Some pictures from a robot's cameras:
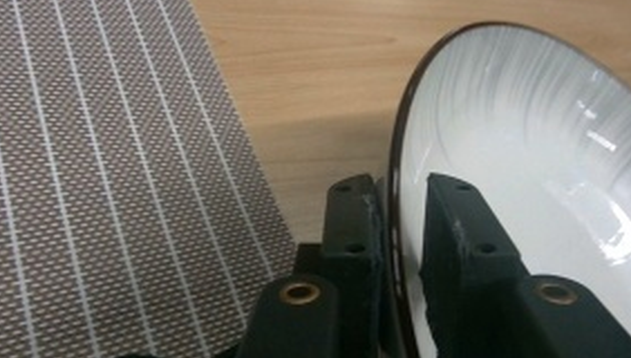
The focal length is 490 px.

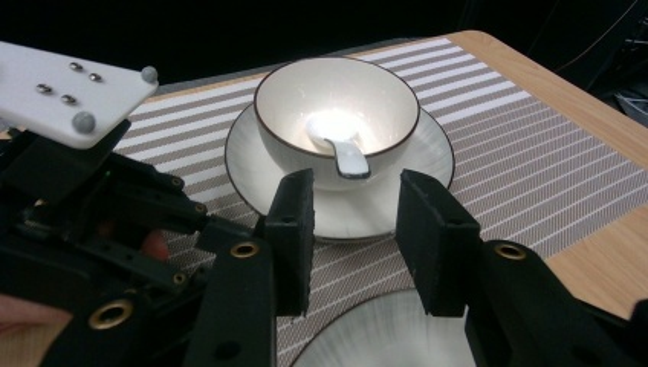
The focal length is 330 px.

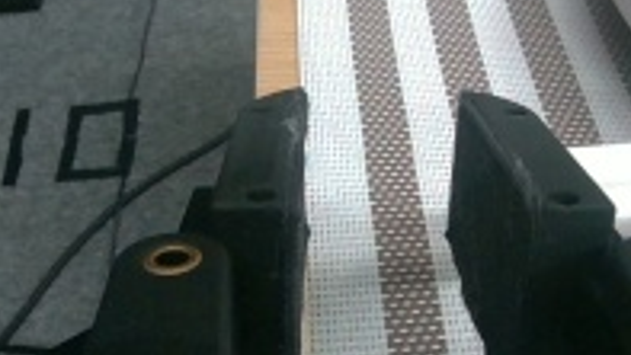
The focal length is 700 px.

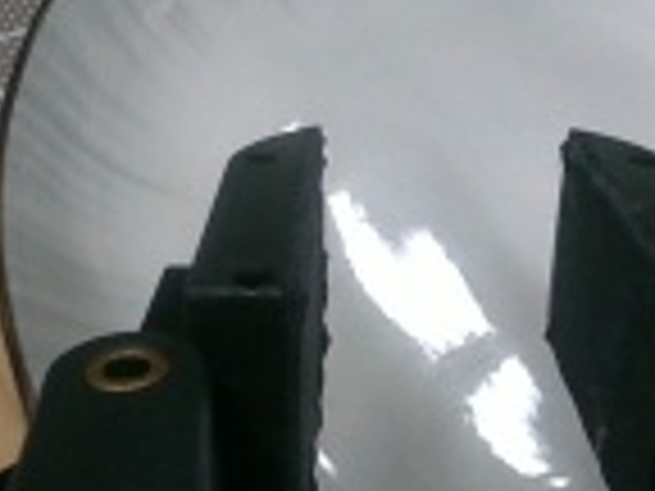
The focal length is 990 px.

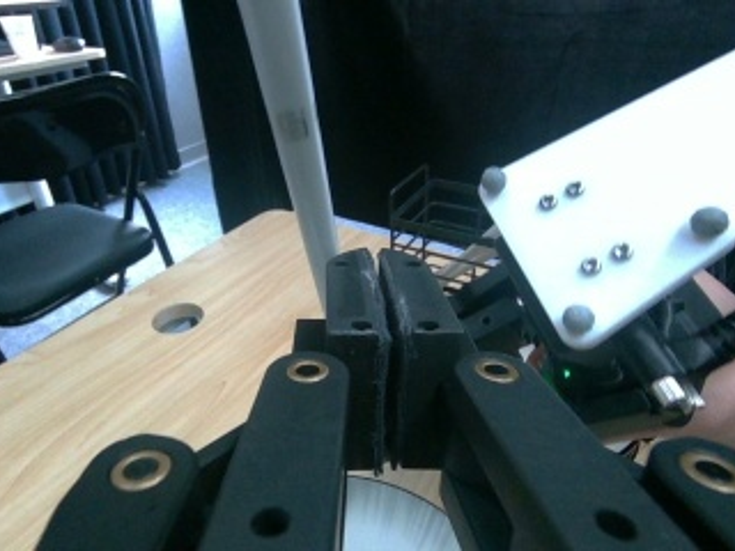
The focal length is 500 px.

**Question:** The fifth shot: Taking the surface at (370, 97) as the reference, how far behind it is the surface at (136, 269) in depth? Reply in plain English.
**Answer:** The distance from the camera to the surface at (136, 269) exceeds that to the surface at (370, 97) by 0.297 m.

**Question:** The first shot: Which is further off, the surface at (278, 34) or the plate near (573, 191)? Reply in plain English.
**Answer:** Of the surface at (278, 34) and the plate near (573, 191), the one sitting further away is the surface at (278, 34).

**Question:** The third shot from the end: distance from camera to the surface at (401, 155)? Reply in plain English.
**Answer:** Along the camera's viewing axis, the surface at (401, 155) is 0.164 m out.

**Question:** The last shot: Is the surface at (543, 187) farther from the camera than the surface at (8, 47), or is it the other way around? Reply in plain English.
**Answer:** Given the surface at (543, 187) and the surface at (8, 47), the farther one from the lens is the surface at (8, 47).

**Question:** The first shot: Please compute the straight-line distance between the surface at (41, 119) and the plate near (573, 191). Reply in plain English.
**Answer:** The 3D distance between the surface at (41, 119) and the plate near (573, 191) comes to 0.189 m.

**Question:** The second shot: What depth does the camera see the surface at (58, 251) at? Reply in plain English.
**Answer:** The surface at (58, 251) appears at a camera distance of 0.127 m.

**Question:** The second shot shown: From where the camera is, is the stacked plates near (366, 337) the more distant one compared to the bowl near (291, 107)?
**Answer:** Nope.

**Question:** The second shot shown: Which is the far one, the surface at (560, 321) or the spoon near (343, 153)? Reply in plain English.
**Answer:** For the surface at (560, 321) versus the spoon near (343, 153), the deeper object is the spoon near (343, 153).

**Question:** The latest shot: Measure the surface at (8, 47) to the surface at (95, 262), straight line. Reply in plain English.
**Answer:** distance from the surface at (8, 47) to the surface at (95, 262) is roughly 0.853 m

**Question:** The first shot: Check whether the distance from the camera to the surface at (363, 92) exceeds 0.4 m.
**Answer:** Nope.

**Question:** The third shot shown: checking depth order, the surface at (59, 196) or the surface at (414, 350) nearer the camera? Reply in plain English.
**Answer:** Comparing how far the surface at (59, 196) and the surface at (414, 350) are from the camera, the nearer is the surface at (414, 350).

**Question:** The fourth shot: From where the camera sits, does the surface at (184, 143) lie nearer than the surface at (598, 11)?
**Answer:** Yep.

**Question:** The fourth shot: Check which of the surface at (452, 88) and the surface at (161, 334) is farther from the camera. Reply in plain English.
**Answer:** Depth comparison of the surface at (452, 88) and the surface at (161, 334): the farther is the surface at (452, 88).

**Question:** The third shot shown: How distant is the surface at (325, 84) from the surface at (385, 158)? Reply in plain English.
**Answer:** The distance separating the surface at (385, 158) and the surface at (325, 84) is roughly 0.028 m.

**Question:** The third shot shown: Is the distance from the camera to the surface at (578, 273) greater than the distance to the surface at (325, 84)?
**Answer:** Nope.

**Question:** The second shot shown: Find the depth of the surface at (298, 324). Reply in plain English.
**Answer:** The scene depth at the surface at (298, 324) is 0.201 m.

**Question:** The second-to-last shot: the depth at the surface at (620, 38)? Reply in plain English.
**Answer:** Along the camera's viewing axis, the surface at (620, 38) is 0.195 m out.

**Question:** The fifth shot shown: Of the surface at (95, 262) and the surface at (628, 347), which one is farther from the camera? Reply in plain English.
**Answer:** Of the two, the surface at (628, 347) and the surface at (95, 262), the farther is the surface at (95, 262).

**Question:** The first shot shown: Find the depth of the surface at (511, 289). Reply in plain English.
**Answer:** The depth of the surface at (511, 289) is 0.068 m.

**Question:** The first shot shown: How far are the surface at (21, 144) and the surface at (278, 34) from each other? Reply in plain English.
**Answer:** The vector from the surface at (21, 144) to the surface at (278, 34) has a length of 0.115 m.

